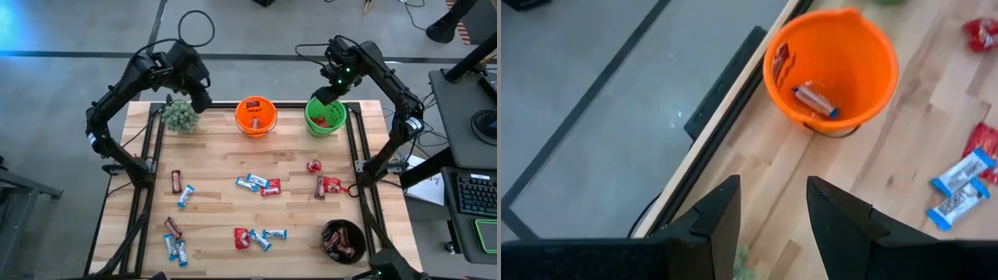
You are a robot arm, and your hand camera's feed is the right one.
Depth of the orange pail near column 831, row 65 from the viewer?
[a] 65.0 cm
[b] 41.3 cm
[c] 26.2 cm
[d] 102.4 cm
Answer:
b
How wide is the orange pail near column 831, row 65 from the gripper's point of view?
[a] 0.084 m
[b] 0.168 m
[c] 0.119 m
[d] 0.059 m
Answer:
b
